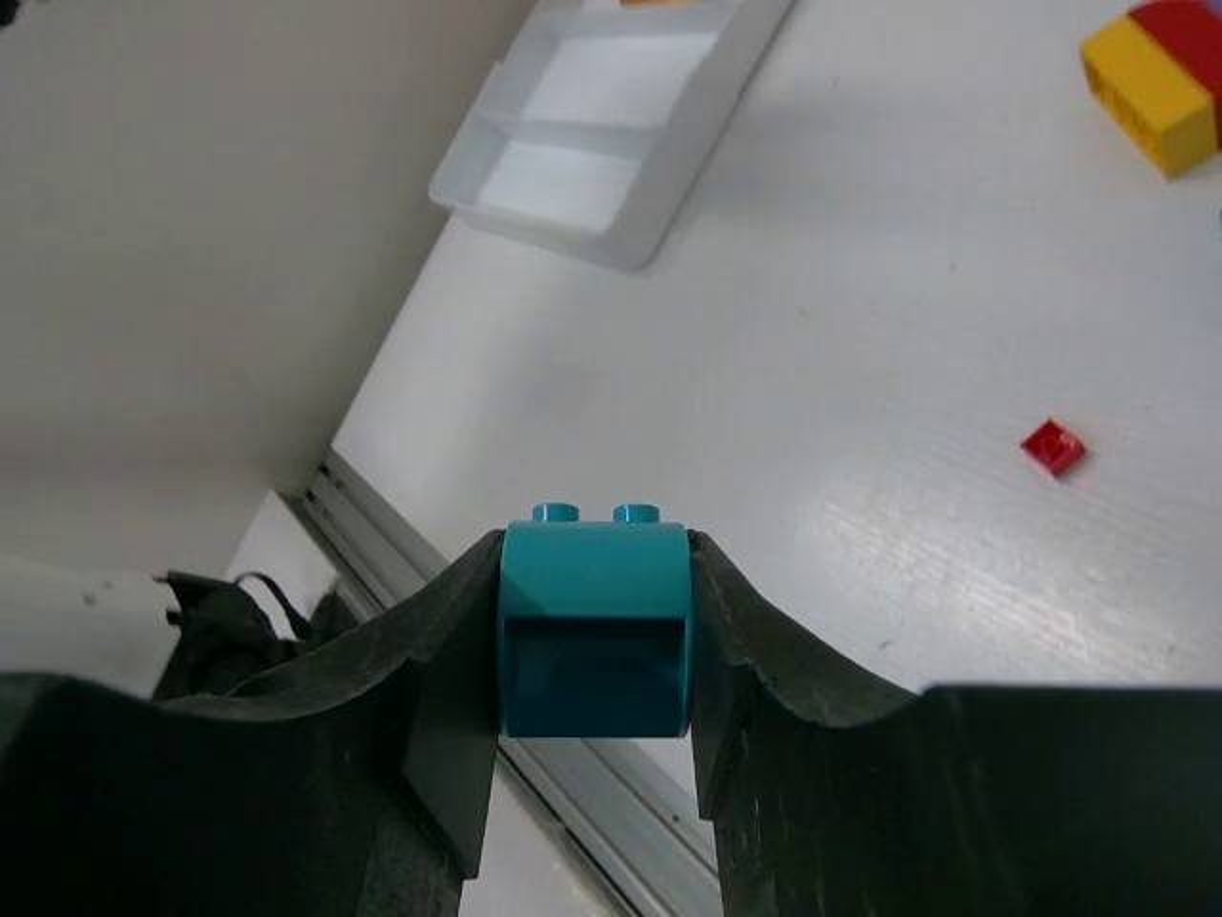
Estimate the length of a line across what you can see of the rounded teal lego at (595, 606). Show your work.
Actual size ≈ 3.5 cm
Edge pixels: (593, 736), (597, 522)
Size in pixels = √((597 - 593)² + (736 - 522)²) = 214 px
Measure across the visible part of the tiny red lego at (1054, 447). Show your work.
Actual size ≈ 1.9 cm
Edge pixels: (1037, 430), (1073, 466)
Size in pixels = √((1073 - 1037)² + (466 - 430)²) = 51 px
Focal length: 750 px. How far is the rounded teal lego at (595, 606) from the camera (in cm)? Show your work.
Distance from the camera = focal length × actual size / size in pixels = 750 × 3.5 / 214 = 12.3 cm
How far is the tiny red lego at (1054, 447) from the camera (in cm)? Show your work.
Distance from the camera = focal length × actual size / size in pixels = 750 × 1.9 / 51 = 27.9 cm
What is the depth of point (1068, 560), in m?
0.280
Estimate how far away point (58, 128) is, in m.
0.562
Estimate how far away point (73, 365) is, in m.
0.614
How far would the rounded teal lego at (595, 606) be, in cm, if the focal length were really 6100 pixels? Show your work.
Distance from the camera = focal length × actual size / size in pixels = 6100 × 3.5 / 214 = 99.8 cm
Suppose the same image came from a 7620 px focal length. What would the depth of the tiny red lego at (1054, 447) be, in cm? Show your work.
Distance from the camera = focal length × actual size / size in pixels = 7620 × 1.9 / 51 = 283.9 cm
